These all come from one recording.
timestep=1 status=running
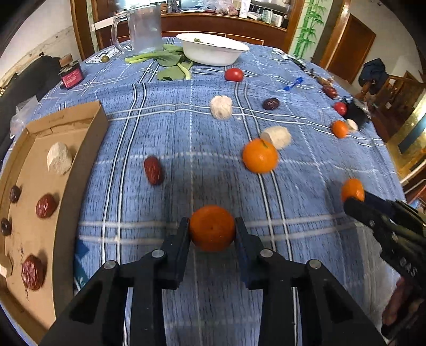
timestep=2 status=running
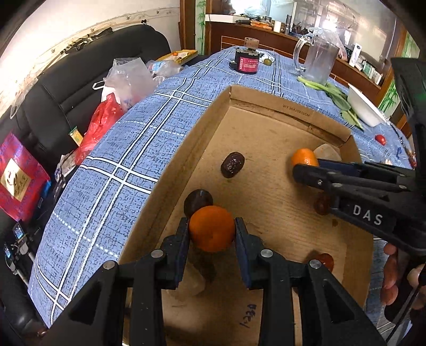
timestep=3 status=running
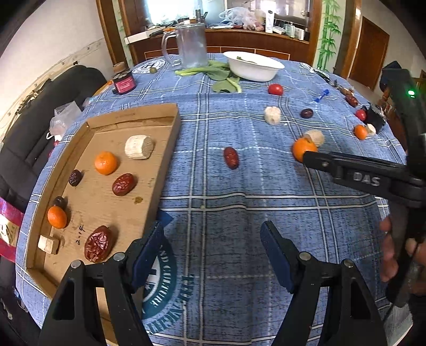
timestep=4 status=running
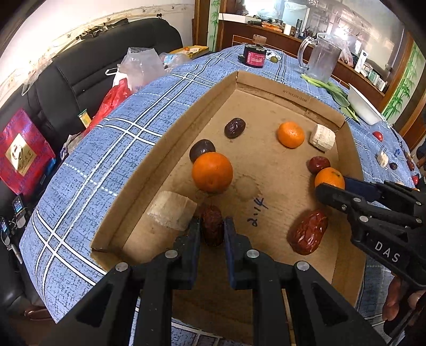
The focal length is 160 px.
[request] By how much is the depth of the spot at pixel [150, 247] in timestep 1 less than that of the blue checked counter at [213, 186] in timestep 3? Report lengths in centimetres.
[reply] 6.8 cm.
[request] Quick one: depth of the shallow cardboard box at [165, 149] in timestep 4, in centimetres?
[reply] 13.8 cm.
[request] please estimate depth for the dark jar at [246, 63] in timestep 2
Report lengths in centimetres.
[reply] 29.4 cm.
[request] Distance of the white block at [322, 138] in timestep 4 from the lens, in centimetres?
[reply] 16.9 cm.
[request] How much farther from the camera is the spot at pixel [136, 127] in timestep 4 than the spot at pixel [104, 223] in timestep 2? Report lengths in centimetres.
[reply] 4.9 cm.
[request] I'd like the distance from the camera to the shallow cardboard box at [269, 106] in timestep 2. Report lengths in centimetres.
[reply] 21.0 cm.
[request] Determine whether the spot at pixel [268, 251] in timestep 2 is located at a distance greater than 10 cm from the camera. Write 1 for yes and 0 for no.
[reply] 0
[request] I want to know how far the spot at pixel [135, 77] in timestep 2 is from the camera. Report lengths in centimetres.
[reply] 50.2 cm.
